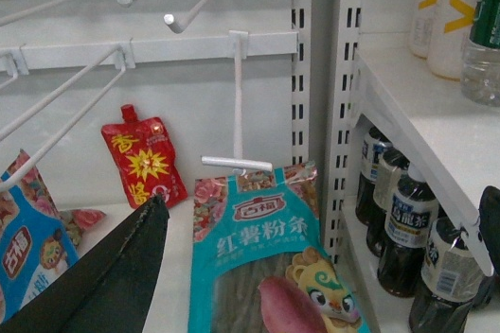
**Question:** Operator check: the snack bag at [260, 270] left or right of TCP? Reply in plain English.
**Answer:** Relative to the gripper, the snack bag at [260, 270] is on the left.

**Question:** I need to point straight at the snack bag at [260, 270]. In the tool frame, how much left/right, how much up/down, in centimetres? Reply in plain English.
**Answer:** Aligning the claw with the snack bag at [260, 270] in the tool frame takes 3.7cm left and 30.2cm down.

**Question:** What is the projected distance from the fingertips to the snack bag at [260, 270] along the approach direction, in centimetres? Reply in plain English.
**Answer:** Depth-wise, along the approach, the snack bag at [260, 270] lies in front of the fingers by 22.5cm.

